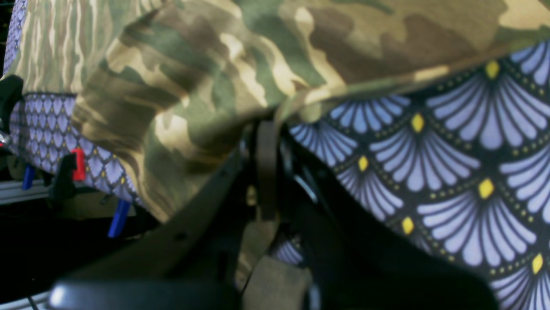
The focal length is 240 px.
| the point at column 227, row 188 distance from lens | 8 centimetres |
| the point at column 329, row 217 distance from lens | 7 centimetres |
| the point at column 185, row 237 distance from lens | 6 centimetres |
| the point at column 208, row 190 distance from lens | 7 centimetres |
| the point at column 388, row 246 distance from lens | 6 centimetres |
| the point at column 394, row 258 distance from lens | 5 centimetres |
